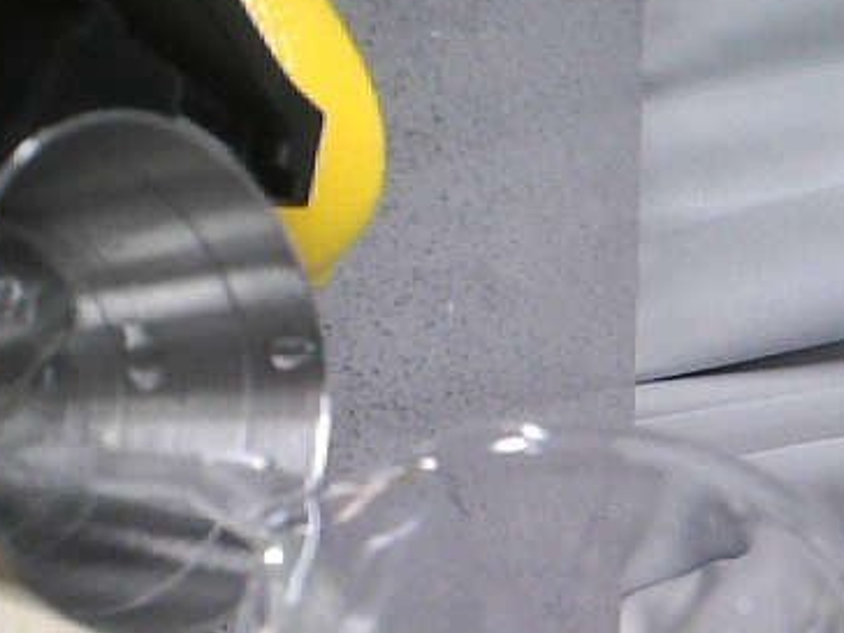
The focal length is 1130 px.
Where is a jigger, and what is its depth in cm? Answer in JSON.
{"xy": [75, 360], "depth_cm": 11.5}
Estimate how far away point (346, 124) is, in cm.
24.2
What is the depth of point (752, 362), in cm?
62.3
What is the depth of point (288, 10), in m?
0.229
